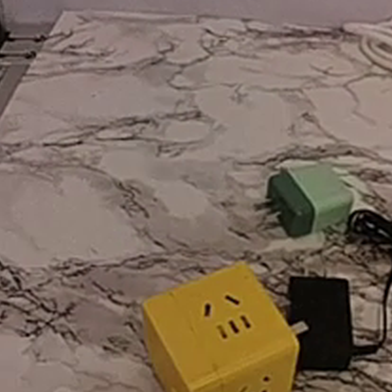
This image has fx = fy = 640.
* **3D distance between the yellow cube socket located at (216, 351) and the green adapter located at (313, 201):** 0.15 m
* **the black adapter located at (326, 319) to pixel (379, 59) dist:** 0.31 m
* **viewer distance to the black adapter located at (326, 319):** 0.34 m
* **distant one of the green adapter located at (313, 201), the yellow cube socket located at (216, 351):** The green adapter
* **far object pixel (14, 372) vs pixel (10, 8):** Pixel (10, 8)
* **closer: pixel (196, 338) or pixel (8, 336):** Pixel (196, 338)
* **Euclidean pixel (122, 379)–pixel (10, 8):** 0.44 m
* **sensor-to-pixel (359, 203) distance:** 0.44 m
